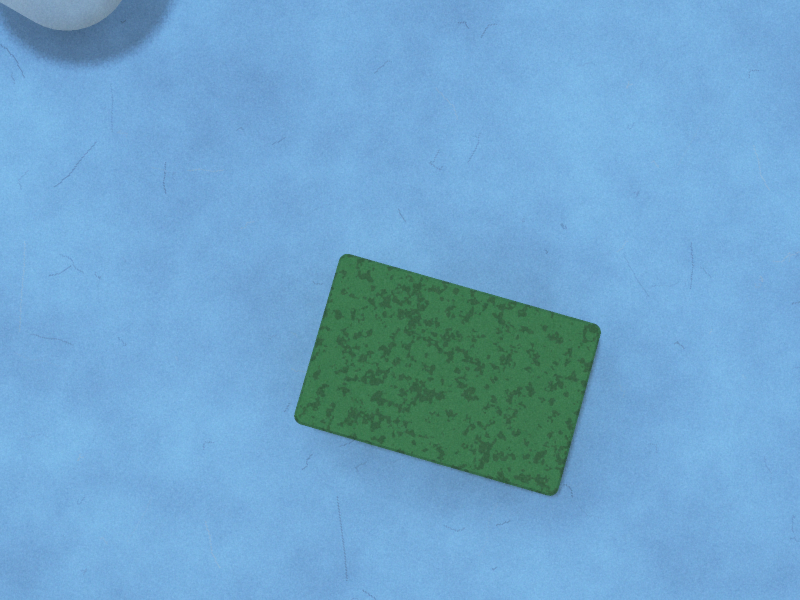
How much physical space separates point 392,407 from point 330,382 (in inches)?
0.99

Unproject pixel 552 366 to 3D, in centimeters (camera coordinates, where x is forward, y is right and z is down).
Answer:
(38.4, 5.7, 2.5)

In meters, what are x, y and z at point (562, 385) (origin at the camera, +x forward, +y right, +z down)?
(0.384, 0.061, 0.032)

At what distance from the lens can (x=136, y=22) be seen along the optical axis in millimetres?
428

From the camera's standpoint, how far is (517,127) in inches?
16.73

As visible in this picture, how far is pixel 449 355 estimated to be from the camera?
1.262ft

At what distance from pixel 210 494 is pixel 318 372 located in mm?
76

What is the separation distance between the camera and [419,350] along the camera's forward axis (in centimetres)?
38.5

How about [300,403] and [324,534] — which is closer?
[300,403]

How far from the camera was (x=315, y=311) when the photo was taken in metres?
0.420

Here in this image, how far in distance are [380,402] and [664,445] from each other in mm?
121

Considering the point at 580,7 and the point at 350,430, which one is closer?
the point at 350,430

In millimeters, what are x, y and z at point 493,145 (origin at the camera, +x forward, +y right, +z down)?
(424, 39, -64)

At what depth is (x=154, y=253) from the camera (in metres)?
0.422

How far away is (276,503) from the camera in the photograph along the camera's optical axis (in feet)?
1.360

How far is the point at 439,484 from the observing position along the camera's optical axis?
415 millimetres

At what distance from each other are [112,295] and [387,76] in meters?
0.146

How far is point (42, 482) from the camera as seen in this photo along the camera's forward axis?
1.363ft

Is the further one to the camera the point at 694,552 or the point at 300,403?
the point at 694,552

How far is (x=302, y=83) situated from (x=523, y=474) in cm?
18.4

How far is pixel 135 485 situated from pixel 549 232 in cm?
19.9
